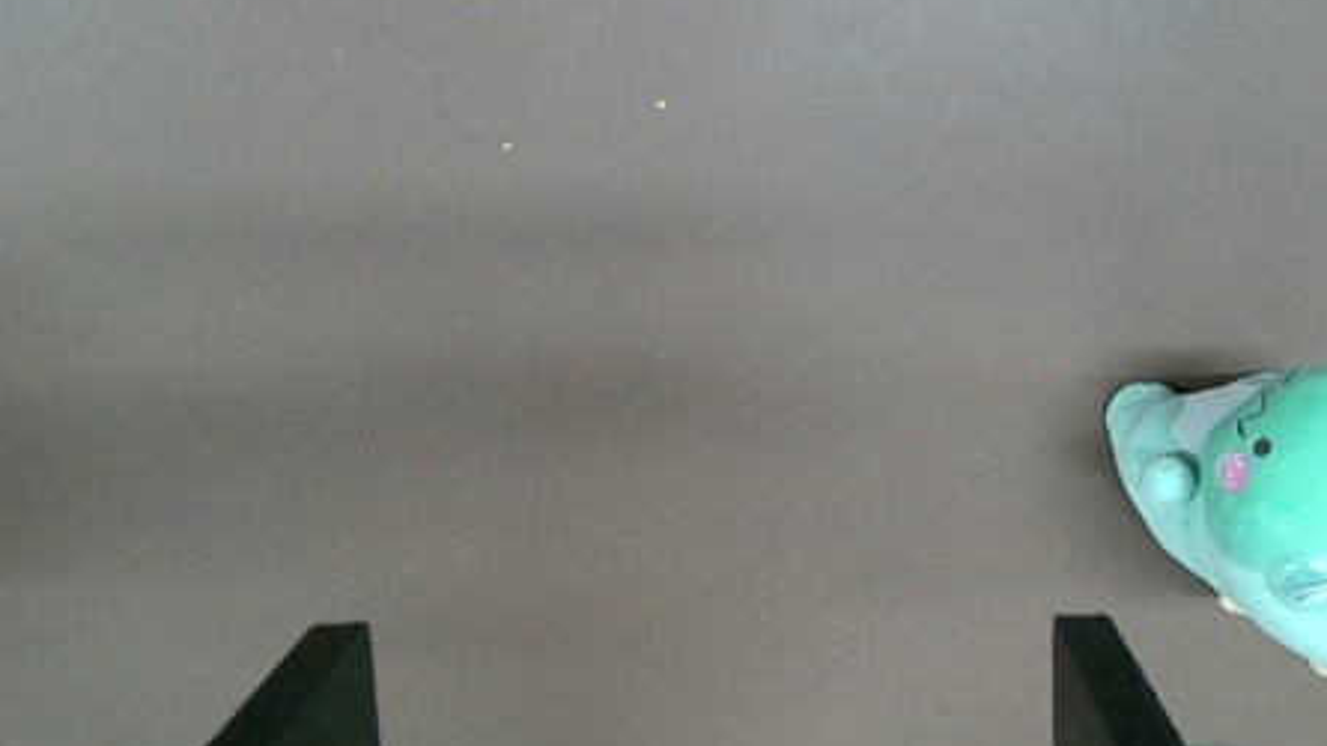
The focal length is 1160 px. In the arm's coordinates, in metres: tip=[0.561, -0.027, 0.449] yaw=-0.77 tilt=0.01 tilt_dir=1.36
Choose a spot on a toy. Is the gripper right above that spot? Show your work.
Toy: at (1304, 490)
Spot straight below the gripper: (768, 241)
Offset right in the image ≈ 0.216 m
Offset up in the image ≈ -0.083 m
Image right, in the arm's axes = (cos(yaw), sin(yaw)) = (cos(-0.77), sin(-0.77)) = (0.718, -0.696)
Image up, in the arm's axes = (-sin(yaw), cos(yaw)) = (0.696, 0.718)
Move = offset right * image right + offset up * image up = 0.216 * (0.718, -0.696) + (-0.083) * (0.696, 0.718) = (0.097, -0.210) m
Target = tip + move = (0.561, -0.027) + (0.097, -0.210) = (0.658, -0.237) m
Distance to move = sqrt(0.097^2 + (-0.210)^2) = 0.231 m
Lined up (within 0.02 m)? 0.231 >= 0.02, so no
